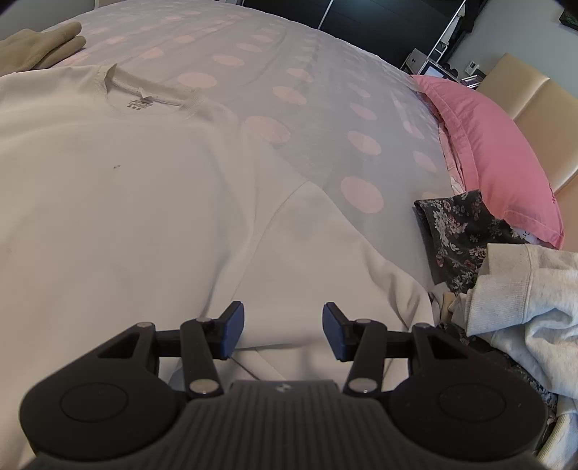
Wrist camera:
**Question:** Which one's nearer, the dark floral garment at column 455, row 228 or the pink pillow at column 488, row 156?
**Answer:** The dark floral garment

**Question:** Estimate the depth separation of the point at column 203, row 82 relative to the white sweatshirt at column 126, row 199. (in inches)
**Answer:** 7.4 in

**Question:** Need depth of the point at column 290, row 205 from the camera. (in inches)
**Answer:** 11.6 in

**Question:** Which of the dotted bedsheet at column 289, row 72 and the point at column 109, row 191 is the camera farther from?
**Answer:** The dotted bedsheet at column 289, row 72

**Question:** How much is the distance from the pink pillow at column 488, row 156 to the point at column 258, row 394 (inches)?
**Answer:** 31.2 in

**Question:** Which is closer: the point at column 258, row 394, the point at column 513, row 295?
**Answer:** The point at column 258, row 394

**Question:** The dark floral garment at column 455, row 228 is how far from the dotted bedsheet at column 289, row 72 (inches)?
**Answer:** 19.9 in

